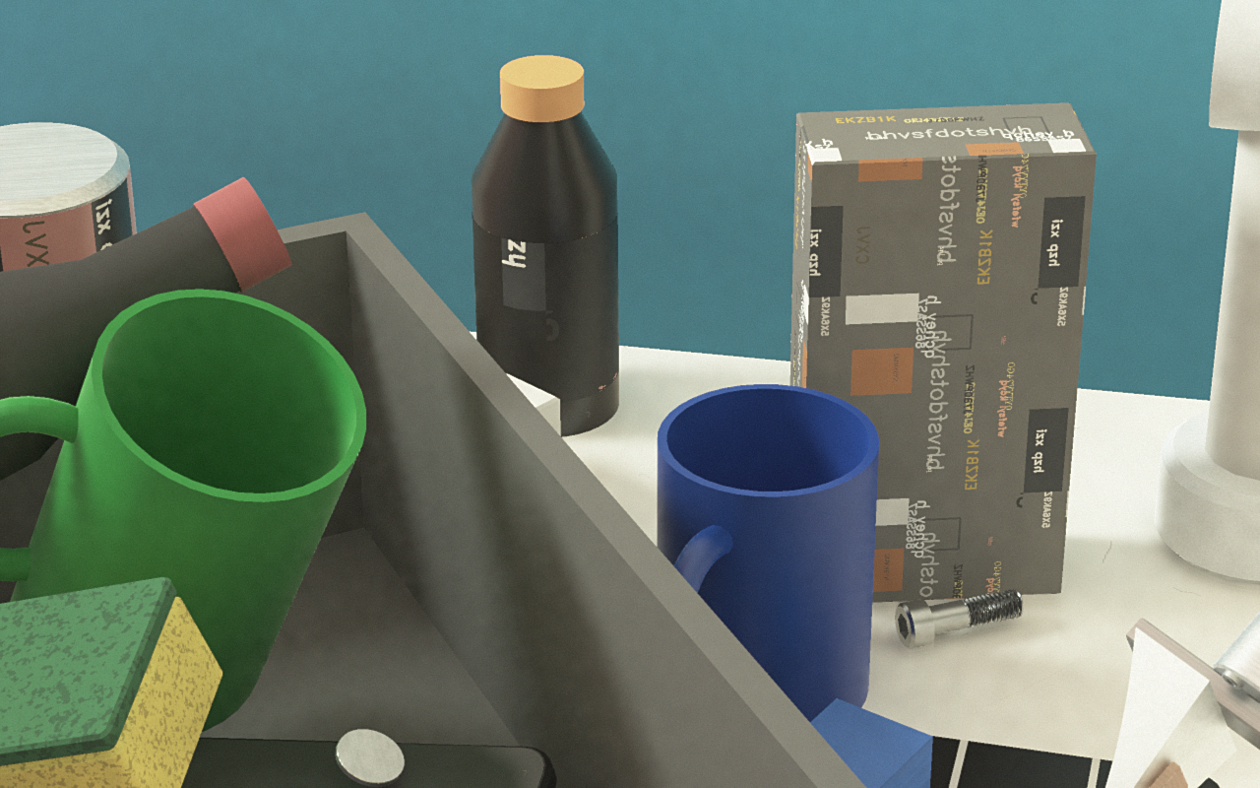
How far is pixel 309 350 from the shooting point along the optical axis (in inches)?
33.10

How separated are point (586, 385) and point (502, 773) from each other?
28.1 cm

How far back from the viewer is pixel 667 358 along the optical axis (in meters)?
1.14

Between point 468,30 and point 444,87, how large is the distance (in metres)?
0.03

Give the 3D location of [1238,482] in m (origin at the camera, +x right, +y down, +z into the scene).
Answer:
(0.208, 0.030, 0.987)

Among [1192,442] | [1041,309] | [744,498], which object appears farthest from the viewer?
[1192,442]

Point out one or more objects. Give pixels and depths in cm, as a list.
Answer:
- bottle (548,244): 104.5 cm
- bolt (953,616): 96.1 cm

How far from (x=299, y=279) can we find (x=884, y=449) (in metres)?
0.20

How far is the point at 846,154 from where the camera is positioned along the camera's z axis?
0.91 metres

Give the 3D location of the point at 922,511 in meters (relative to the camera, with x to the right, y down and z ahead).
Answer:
(0.098, 0.039, 0.970)

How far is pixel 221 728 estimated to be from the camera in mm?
922

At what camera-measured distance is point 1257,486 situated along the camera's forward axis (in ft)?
3.23

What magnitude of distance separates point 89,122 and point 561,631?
560mm

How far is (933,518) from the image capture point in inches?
38.25

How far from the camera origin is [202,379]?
33.84 inches

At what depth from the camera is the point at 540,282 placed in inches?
41.42

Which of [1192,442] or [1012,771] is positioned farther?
[1192,442]
